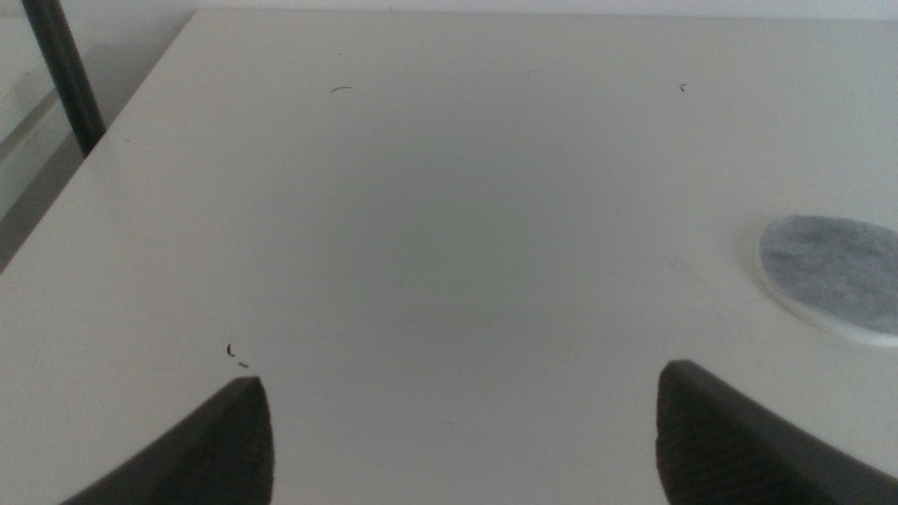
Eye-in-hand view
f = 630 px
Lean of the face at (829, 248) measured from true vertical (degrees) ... 89
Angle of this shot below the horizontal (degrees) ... 40
